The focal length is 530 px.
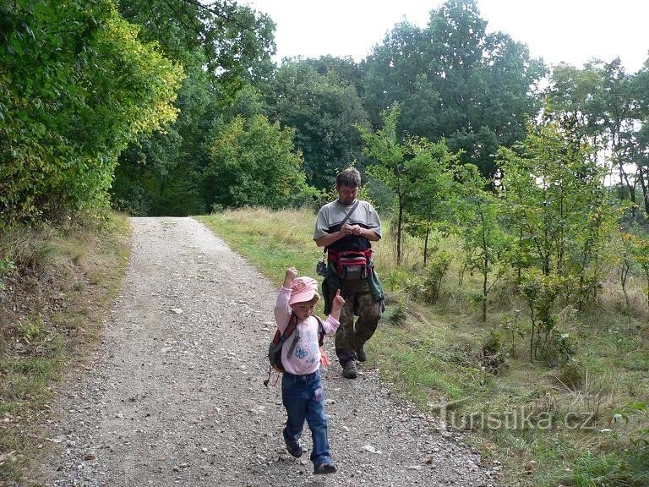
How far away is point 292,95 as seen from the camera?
129 feet

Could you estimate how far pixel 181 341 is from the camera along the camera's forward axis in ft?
21.3

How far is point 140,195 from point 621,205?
29.8m

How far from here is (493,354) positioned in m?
6.50

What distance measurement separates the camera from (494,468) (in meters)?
3.91

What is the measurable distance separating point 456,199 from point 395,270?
68.7 inches

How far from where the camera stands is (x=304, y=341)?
12.2 feet

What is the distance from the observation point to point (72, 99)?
230 inches

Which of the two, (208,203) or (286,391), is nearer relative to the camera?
(286,391)

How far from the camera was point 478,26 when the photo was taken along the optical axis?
44.3 m

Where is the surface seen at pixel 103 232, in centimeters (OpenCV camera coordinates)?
(-488, -23, 1163)

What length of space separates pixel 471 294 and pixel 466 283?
148 centimetres

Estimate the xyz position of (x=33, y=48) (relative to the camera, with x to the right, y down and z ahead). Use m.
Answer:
(-2.52, -1.69, 4.55)

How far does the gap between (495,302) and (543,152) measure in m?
2.74

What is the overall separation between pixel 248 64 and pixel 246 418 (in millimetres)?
5701

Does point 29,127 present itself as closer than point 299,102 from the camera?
Yes

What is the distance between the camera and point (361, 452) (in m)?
4.16

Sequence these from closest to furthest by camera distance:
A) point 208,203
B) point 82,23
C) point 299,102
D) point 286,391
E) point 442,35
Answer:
point 286,391 < point 82,23 < point 208,203 < point 299,102 < point 442,35

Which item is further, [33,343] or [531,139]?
[531,139]

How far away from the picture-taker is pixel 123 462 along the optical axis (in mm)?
3914

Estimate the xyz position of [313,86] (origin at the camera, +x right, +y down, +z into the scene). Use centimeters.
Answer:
(-83, -1137, 3819)

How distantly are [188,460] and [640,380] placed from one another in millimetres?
5011

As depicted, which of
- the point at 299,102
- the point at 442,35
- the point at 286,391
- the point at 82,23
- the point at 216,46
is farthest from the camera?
the point at 442,35
